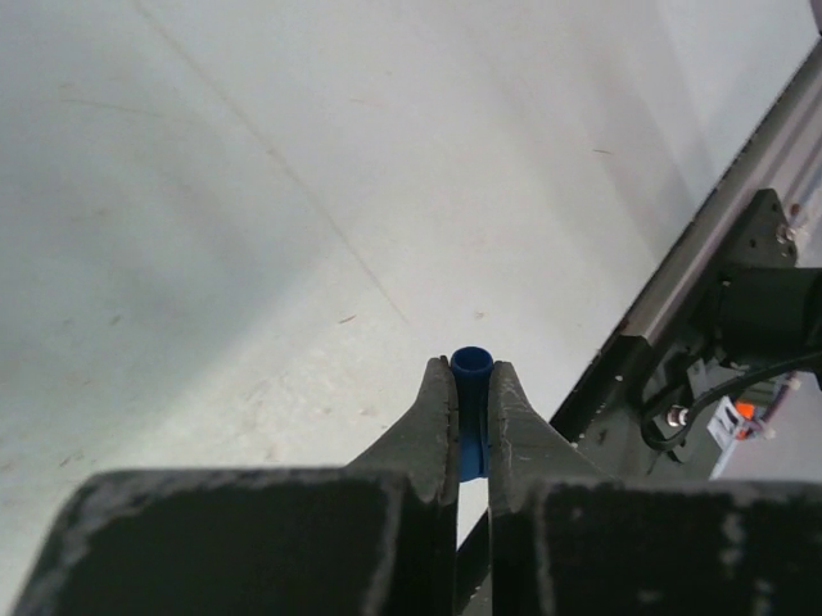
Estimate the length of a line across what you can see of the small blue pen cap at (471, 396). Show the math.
Physical span ≈ 3.2 cm
Edge pixels: (471, 347), (471, 479)
Span in pixels = 479 − 347 = 132 px
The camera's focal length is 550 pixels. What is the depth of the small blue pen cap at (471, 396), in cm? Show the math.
Depth = focal length × physical span ÷ span in pixels = 550 × 3.2 ÷ 132 = 13.3 cm
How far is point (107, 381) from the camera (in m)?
0.168
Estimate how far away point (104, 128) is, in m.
0.165
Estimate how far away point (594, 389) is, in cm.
30.2
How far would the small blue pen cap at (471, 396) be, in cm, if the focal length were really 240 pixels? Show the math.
Depth = focal length × physical span ÷ span in pixels = 240 × 3.2 ÷ 132 = 5.8 cm
